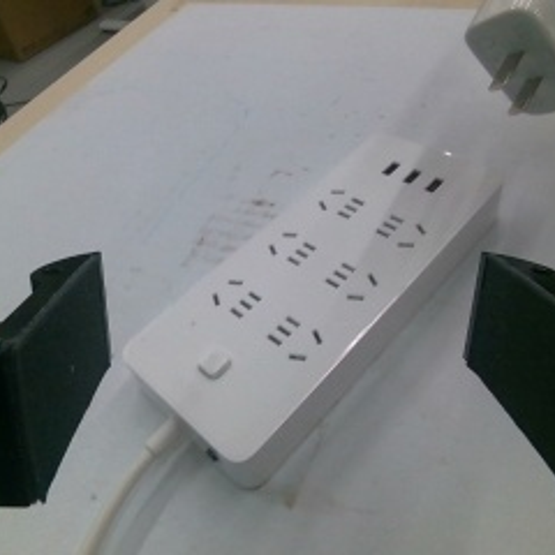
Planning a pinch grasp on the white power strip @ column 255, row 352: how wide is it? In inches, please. 3.5 inches.
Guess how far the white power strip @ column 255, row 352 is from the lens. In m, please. 0.228 metres.
